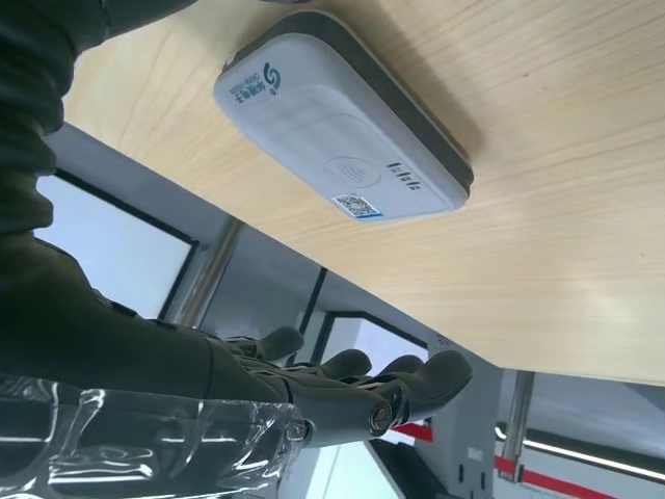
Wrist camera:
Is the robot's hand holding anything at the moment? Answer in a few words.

No, it's empty.

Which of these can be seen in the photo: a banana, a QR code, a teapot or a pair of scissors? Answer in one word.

QR code

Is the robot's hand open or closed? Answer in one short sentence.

The hand is open, with its fingers extended.

Which one's nearer, the surface at 344,322 or the surface at 363,162? Answer in a sentence.

The surface at 344,322 and the surface at 363,162 differ in depth, and the closer of them is the surface at 363,162.

